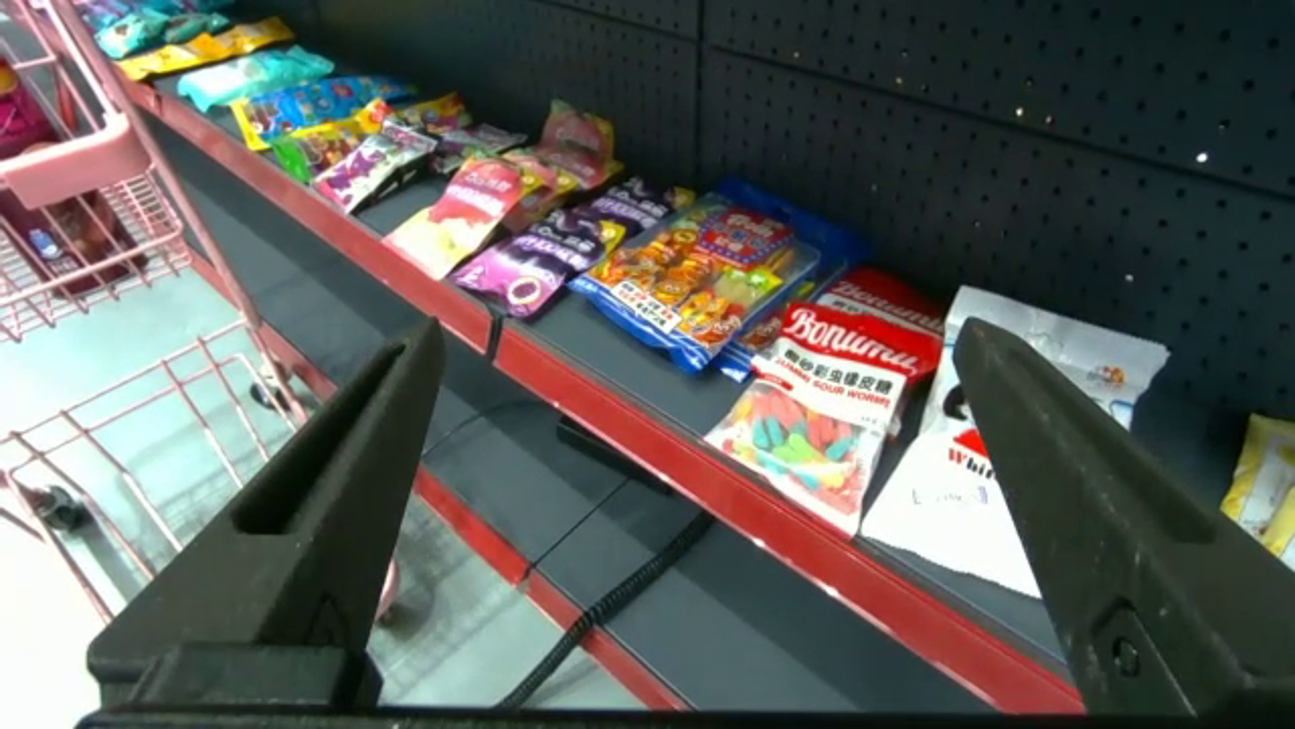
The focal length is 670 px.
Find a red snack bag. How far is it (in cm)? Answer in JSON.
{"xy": [806, 422], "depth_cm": 47.6}
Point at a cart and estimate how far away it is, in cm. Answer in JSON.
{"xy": [114, 495], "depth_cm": 110.1}
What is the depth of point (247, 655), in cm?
6.4
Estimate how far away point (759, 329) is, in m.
0.562
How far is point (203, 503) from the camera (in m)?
1.107
